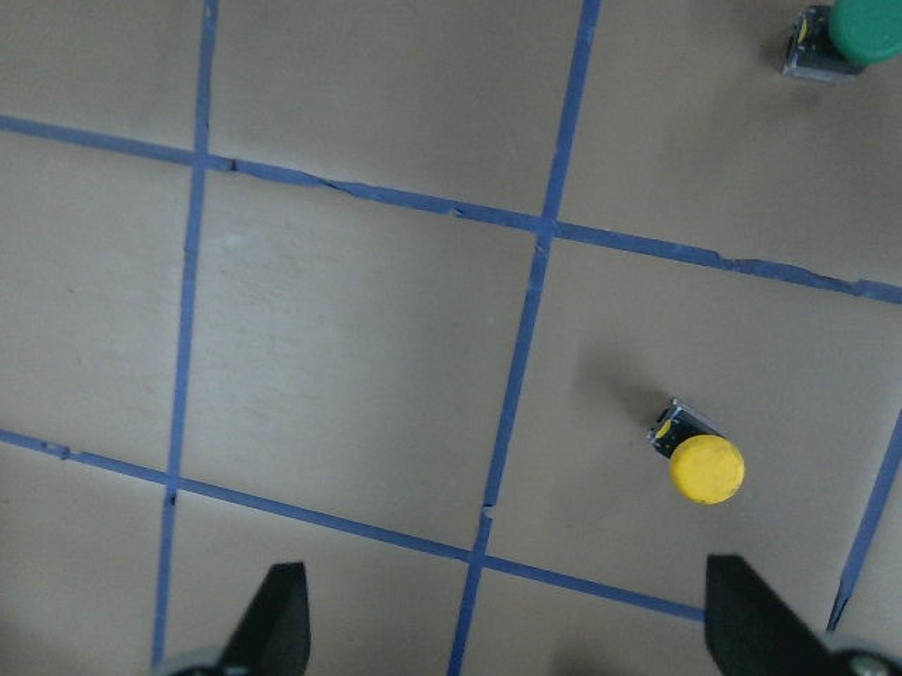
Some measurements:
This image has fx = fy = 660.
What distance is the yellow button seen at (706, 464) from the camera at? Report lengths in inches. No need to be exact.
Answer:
Approximately 14 inches.
